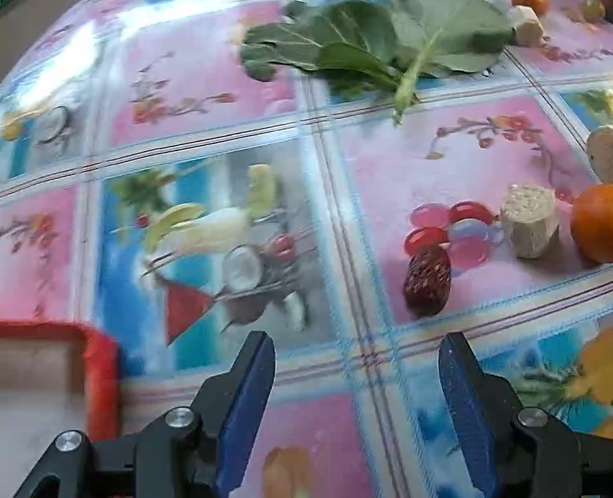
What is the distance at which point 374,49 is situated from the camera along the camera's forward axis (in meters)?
0.233

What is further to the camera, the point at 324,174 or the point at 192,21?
the point at 192,21

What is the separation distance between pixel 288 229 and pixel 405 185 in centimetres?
6.1

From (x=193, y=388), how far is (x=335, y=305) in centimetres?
7.1

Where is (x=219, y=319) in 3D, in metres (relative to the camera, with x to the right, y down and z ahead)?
(-0.038, 0.031, 0.172)

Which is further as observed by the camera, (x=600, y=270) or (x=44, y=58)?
(x=44, y=58)

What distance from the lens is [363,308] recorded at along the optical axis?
0.161 m

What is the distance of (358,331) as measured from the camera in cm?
15.6

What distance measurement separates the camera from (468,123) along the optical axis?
0.202 m

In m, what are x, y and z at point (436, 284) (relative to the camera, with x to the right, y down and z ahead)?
(0.047, 0.013, 0.141)

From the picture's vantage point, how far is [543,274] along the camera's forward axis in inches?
5.86

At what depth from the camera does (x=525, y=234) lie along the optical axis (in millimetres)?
143

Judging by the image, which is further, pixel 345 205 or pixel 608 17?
pixel 608 17

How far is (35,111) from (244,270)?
8.90 inches

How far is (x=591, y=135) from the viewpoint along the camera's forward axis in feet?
0.529

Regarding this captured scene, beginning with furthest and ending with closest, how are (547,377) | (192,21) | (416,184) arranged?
(192,21), (416,184), (547,377)

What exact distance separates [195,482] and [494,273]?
13.9 cm

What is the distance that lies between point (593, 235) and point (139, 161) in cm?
24.0

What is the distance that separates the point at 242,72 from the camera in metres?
0.244

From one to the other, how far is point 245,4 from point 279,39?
0.198 ft

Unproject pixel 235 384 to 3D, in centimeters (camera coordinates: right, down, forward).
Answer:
(-1.8, 3.3, 9.4)

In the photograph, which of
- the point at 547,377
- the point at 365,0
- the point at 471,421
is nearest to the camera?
the point at 471,421

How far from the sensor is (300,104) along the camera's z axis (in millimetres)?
231
